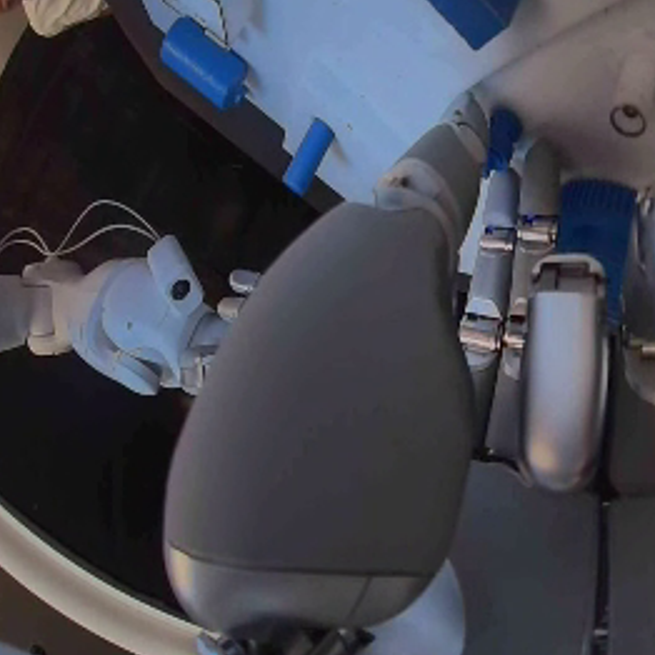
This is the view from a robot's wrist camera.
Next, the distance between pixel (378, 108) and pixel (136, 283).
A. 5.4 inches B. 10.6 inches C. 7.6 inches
B
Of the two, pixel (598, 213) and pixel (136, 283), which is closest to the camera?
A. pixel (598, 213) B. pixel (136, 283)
A
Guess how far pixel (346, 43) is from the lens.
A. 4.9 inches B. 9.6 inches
A
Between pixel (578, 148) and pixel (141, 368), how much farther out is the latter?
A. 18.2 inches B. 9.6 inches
B
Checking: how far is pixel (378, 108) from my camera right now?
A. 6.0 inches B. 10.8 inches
A
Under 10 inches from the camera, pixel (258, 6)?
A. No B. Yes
B
